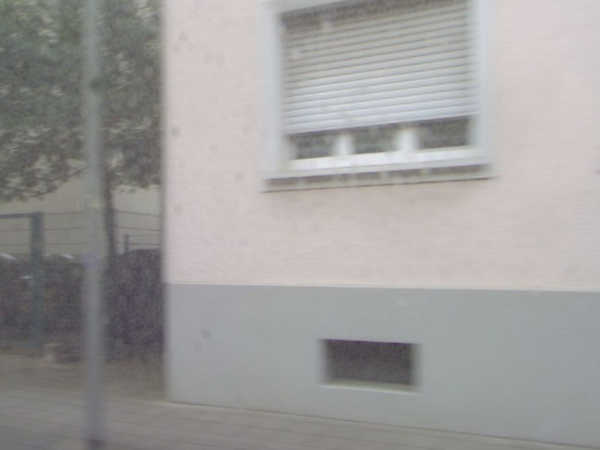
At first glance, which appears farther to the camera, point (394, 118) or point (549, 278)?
point (394, 118)

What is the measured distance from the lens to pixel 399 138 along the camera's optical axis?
6302 millimetres

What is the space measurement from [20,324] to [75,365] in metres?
3.41

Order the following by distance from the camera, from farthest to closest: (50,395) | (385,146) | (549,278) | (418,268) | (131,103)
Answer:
1. (131,103)
2. (50,395)
3. (385,146)
4. (418,268)
5. (549,278)

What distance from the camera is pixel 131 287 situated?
10.9 metres

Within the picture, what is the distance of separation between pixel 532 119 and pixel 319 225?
1.80 m

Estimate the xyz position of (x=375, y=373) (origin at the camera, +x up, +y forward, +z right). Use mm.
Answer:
(-1214, 6213, 622)

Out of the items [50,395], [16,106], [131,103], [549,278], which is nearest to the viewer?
[549,278]

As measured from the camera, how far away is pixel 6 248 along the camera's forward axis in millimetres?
13053

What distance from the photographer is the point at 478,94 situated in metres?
5.91

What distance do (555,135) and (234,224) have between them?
2.68 metres

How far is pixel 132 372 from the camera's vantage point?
8.46 m

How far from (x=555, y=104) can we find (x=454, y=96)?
0.76 m

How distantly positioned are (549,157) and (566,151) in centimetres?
12

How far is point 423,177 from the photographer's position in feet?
19.7

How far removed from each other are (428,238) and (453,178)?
49 centimetres

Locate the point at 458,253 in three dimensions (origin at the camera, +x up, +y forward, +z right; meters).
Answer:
(-0.22, 5.89, 1.21)

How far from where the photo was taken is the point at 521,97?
5786 millimetres

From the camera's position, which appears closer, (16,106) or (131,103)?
(131,103)

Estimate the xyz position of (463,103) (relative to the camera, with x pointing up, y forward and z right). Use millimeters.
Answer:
(918, 6086, 1269)

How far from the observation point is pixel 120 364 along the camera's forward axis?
896 cm

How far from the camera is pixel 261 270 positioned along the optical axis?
650 centimetres
